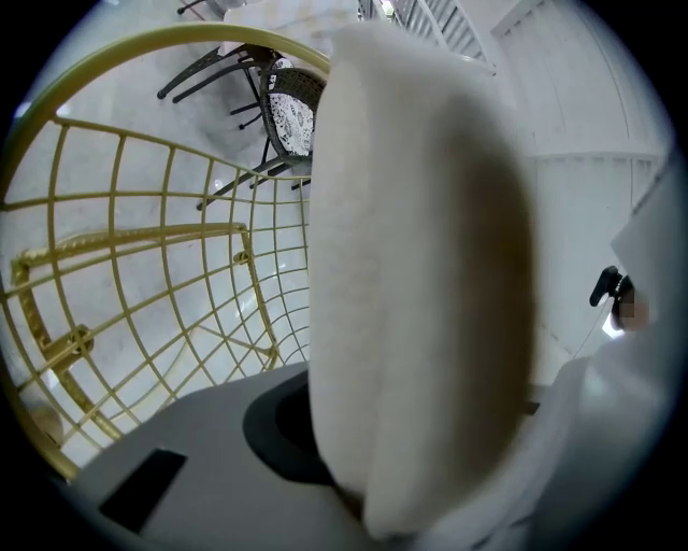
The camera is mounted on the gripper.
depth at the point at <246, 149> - 28.3in
